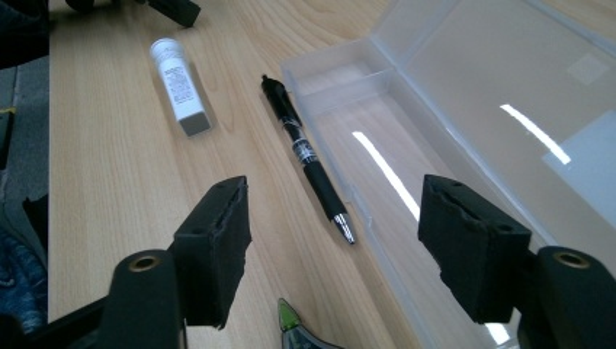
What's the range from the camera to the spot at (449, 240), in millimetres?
That's 83 millimetres.
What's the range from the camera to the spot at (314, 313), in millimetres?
That's 154 millimetres.
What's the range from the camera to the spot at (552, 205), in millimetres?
That's 175 millimetres.
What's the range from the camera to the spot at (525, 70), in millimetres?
That's 235 millimetres.
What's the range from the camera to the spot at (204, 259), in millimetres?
That's 67 millimetres.
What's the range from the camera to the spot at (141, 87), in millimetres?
That's 256 millimetres.
